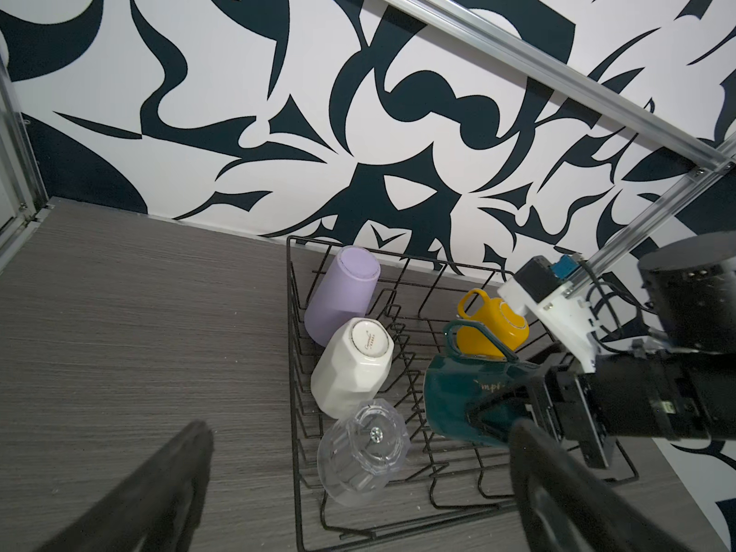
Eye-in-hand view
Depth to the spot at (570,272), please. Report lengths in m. About 0.260 m.
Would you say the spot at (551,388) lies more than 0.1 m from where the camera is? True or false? True.
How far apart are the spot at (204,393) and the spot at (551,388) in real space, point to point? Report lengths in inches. About 14.1 in.
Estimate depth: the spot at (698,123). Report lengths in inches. About 23.3 in.
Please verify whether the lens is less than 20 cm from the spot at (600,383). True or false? False.
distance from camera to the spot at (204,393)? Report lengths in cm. About 36.3 cm.
